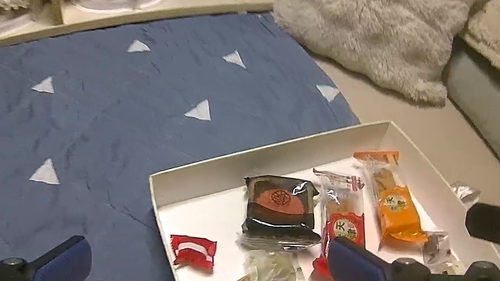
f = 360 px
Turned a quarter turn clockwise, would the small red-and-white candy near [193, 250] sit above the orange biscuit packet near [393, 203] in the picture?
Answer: yes
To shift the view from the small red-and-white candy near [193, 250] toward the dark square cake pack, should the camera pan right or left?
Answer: right
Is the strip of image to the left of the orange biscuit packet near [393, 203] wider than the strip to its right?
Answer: yes
